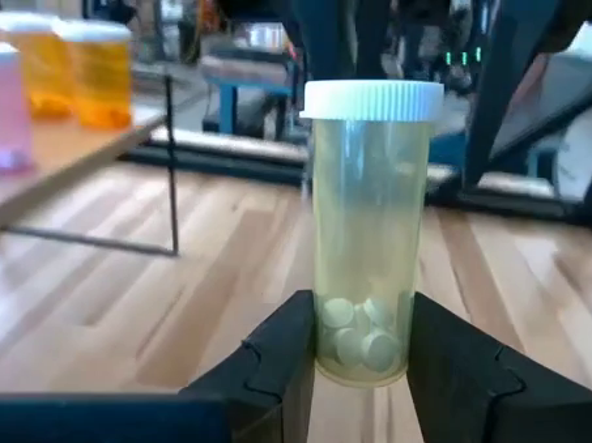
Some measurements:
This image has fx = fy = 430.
Seen from the camera, is the motion left or right when the hand shifts sideways from where the cap @ (x=348, y=99) is to where the yellow bottle @ (x=96, y=39) is?
(A) left
(B) right
A
A laser rangefinder at the camera fires one pulse that strikes both the yellow bottle @ (x=96, y=39) and the cap @ (x=348, y=99). Does the reflection off the yellow bottle @ (x=96, y=39) come back later?
(A) no
(B) yes
B
After a quarter turn counterclockwise, is the cap @ (x=348, y=99) below or above the yellow bottle @ (x=96, y=39)?
(A) below
(B) above
B
